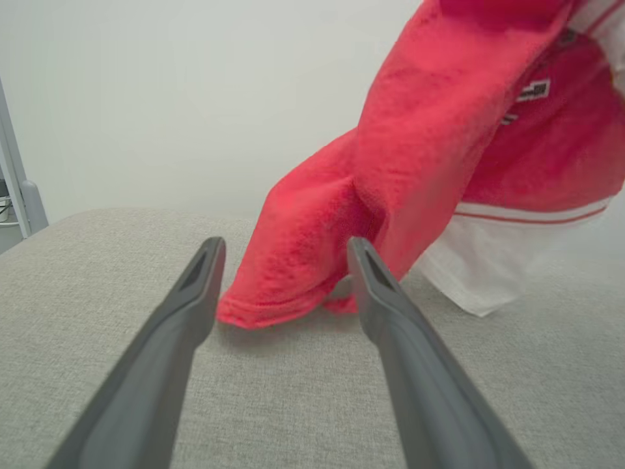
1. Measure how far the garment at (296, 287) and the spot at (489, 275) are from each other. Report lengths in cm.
16.2
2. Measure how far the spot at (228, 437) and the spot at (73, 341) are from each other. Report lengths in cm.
14.1
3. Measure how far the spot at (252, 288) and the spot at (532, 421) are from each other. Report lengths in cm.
20.7
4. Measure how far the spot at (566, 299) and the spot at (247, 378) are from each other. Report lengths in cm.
33.1
